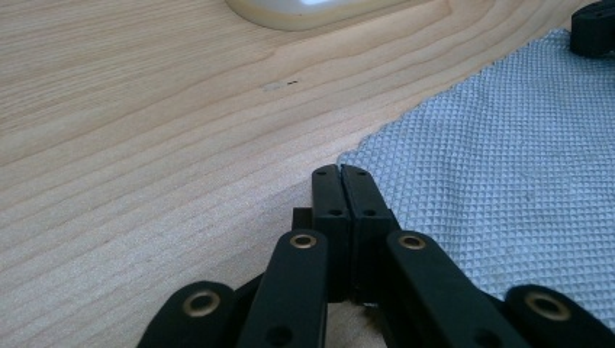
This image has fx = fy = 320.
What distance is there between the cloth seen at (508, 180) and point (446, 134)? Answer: The distance is about 3.3 centimeters.
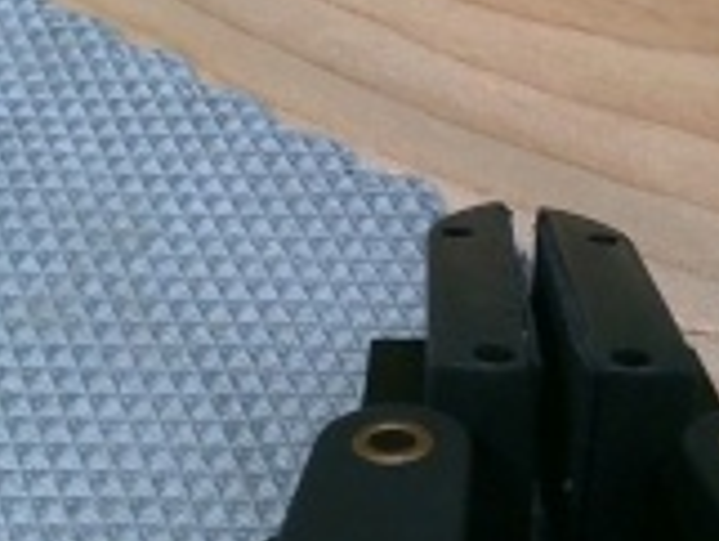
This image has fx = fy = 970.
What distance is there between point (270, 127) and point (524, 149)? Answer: The distance is about 3.4 centimeters.
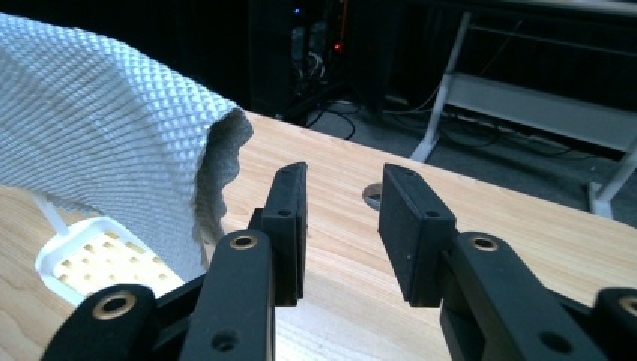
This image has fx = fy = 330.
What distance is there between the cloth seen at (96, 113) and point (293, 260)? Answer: The distance is about 10.4 centimeters.
